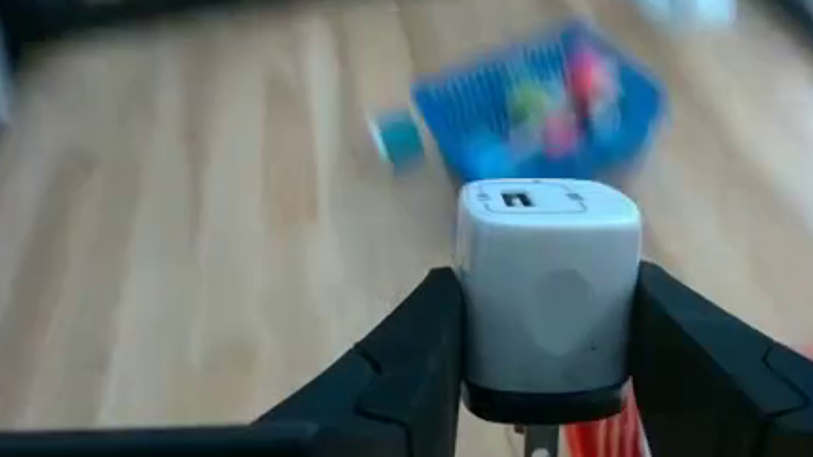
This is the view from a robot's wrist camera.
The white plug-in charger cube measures 2.5 centimeters across.
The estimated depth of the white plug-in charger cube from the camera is 9.4 centimeters.
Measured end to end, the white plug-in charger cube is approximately 4.1 centimeters.
